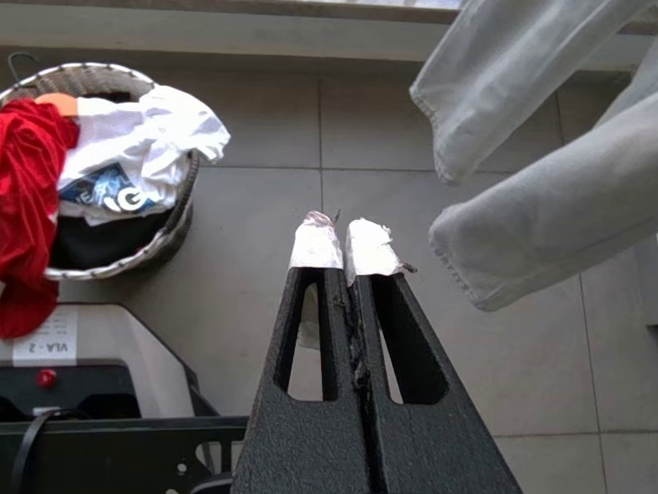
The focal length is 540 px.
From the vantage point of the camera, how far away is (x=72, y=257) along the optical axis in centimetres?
78.6

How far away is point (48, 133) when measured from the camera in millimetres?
752

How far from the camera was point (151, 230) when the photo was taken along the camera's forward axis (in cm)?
80.4

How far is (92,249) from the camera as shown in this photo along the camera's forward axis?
788 mm

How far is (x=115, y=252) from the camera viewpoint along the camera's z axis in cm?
79.6

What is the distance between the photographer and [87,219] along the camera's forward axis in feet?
2.559

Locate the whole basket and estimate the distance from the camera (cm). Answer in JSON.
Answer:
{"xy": [91, 85], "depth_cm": 84.1}

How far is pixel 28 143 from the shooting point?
73.5 cm
